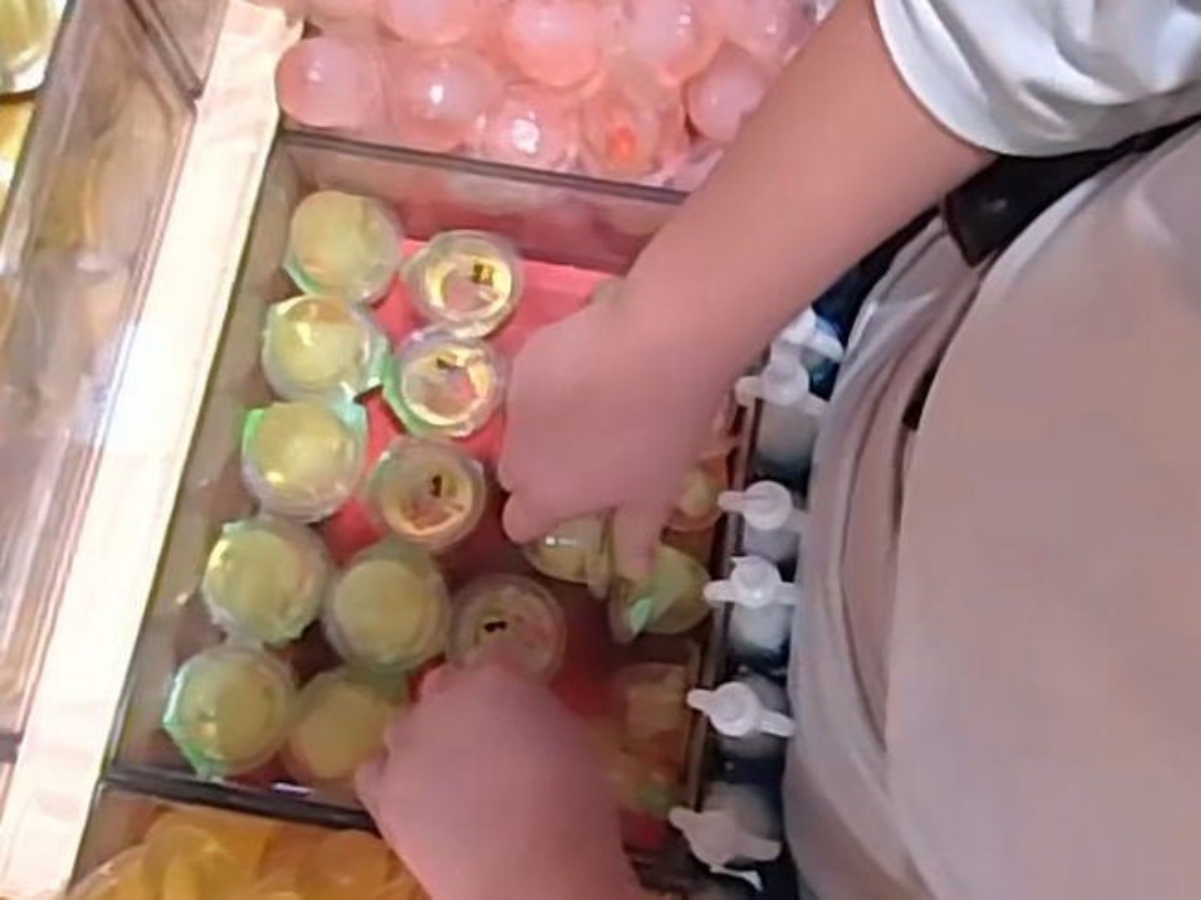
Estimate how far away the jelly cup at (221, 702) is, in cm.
56.7
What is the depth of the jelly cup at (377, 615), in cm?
59.0
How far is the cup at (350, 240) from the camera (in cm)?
63.9
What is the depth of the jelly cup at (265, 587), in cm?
59.0
